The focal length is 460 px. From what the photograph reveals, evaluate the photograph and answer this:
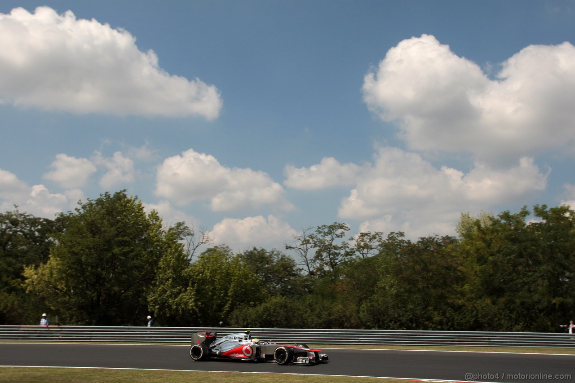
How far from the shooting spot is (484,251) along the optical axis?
40562 mm

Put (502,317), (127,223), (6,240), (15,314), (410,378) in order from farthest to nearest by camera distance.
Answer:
1. (6,240)
2. (127,223)
3. (15,314)
4. (502,317)
5. (410,378)

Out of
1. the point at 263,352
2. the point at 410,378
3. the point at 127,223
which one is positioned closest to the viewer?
the point at 410,378

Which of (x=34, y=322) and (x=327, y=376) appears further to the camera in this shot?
(x=34, y=322)

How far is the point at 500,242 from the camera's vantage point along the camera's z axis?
1444 inches

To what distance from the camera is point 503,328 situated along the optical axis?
27.7 meters

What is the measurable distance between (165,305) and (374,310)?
1836cm

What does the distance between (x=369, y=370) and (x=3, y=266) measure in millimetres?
55785

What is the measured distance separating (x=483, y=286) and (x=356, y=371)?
82.3 feet

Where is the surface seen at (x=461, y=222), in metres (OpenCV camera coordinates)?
(28.04, 5.06, 74.75)

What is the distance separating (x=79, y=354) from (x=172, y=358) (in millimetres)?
4690

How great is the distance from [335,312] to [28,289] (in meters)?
32.5

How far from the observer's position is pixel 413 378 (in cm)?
1331

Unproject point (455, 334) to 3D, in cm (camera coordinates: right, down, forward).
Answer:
(808, 690, 2236)

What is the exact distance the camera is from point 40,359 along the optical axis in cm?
1820

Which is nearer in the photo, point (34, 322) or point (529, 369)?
point (529, 369)

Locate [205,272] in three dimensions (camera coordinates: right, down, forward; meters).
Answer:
(-7.34, 7.20, 41.31)

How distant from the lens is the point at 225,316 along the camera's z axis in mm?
40469

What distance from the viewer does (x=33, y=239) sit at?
69.3 metres

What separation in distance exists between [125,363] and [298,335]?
9594 millimetres

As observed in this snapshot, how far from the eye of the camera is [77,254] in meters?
37.5

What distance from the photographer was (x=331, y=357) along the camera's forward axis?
18.4 metres

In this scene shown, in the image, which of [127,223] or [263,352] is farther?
[127,223]
